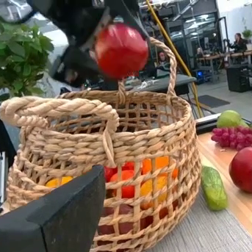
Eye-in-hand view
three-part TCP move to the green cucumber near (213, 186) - Right by 7.7cm, down by 17.3cm and forward by 25.3cm
